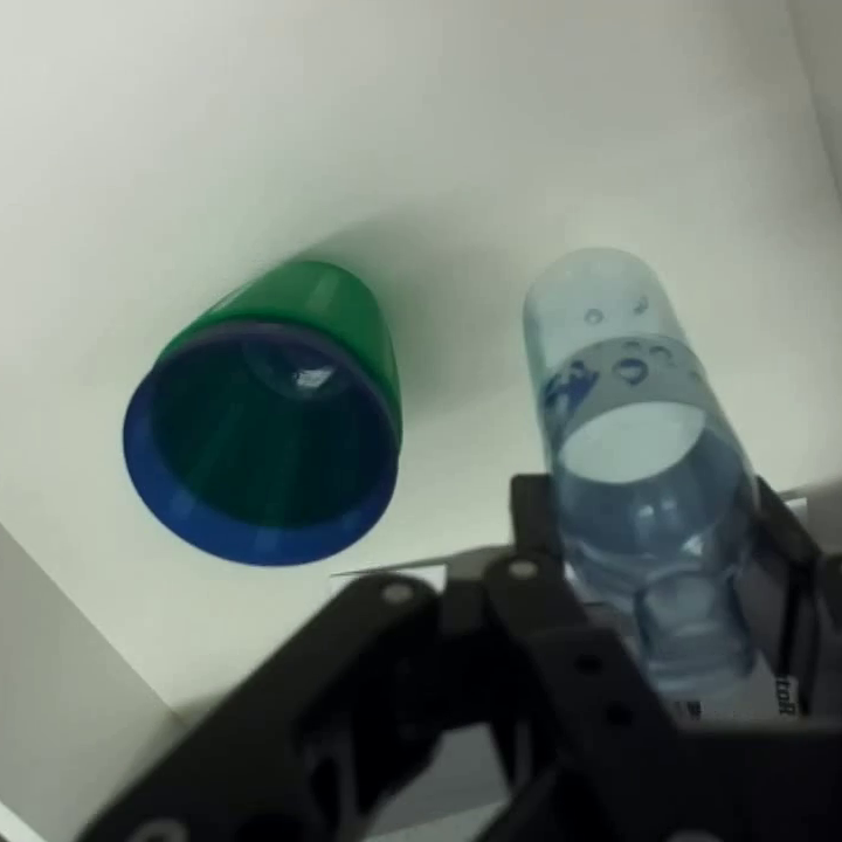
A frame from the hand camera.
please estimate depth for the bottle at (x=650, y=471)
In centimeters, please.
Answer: Approximately 14.7 centimeters
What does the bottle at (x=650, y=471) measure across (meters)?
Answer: Approximately 0.034 meters
